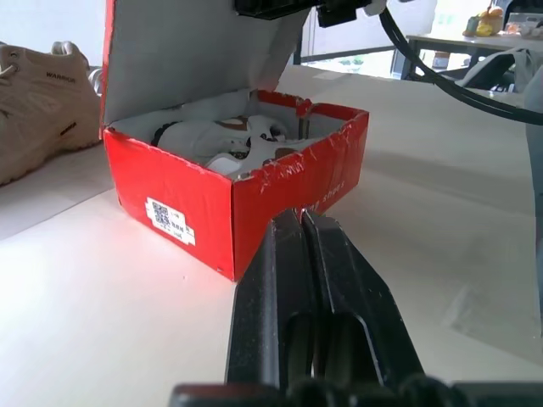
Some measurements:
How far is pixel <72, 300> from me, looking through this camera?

22cm.

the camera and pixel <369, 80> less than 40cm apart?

No.

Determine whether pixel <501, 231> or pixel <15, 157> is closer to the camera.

Pixel <501, 231>.

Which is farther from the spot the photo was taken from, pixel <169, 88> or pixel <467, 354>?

Pixel <169, 88>.

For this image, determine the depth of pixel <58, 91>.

38cm.

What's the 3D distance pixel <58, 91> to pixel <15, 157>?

9cm.

